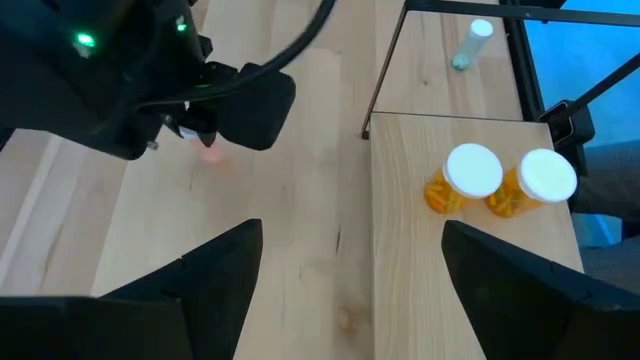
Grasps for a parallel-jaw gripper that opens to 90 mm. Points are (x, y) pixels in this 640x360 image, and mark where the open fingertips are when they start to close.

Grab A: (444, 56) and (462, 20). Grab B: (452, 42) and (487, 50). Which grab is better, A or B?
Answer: B

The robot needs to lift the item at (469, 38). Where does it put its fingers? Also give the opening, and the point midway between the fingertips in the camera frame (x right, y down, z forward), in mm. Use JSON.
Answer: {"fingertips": [[452, 38], [487, 56]], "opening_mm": 48, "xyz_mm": [184, -170, 401]}

